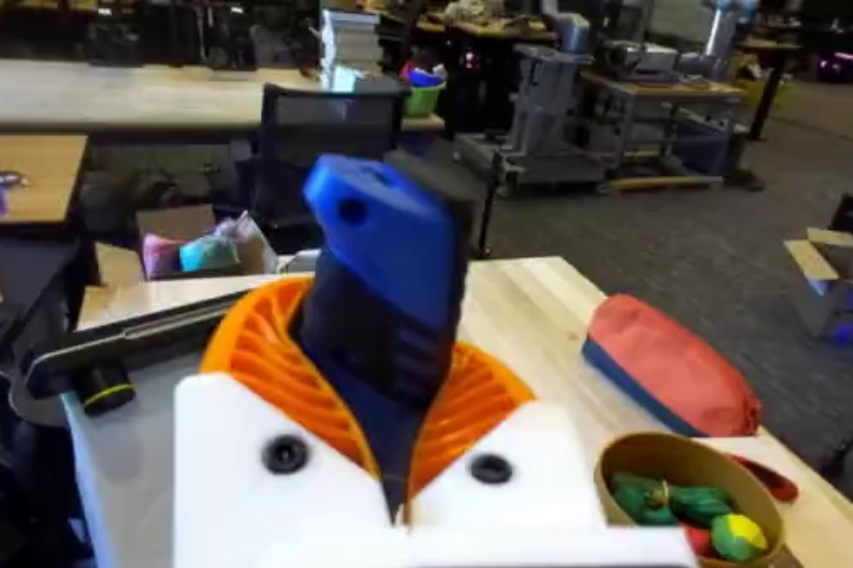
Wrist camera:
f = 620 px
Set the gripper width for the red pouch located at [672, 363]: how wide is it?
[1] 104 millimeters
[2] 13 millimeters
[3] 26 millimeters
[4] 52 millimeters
[1]
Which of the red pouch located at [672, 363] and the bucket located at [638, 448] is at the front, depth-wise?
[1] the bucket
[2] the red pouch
[1]
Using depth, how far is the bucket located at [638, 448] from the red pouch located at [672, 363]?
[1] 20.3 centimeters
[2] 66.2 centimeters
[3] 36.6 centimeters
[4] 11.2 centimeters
[1]
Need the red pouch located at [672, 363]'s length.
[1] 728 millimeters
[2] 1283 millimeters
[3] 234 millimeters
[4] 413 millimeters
[3]
